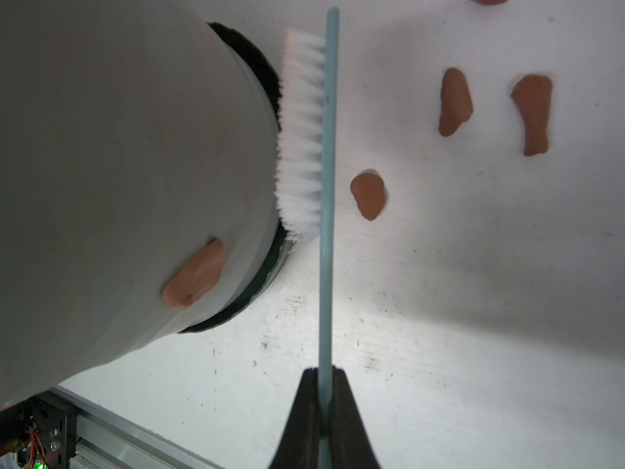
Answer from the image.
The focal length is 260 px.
Query: How far does point (x=439, y=428) lie from the point of view of this shot?
Result: 156 millimeters.
Query: What's the length of the vector from the desk located at (x=469, y=324) to point (x=534, y=37)?
Result: 150 millimeters.
Query: dist point (x=457, y=328) to point (x=416, y=331)?
Result: 23 millimeters.
Query: What's the depth to the desk located at (x=469, y=324)?
Result: 150 millimeters.
Query: Estimate the camera's range to point (x=372, y=57).
Result: 170 millimeters.
Query: Estimate the camera's range to point (x=457, y=328).
Result: 152 millimeters.
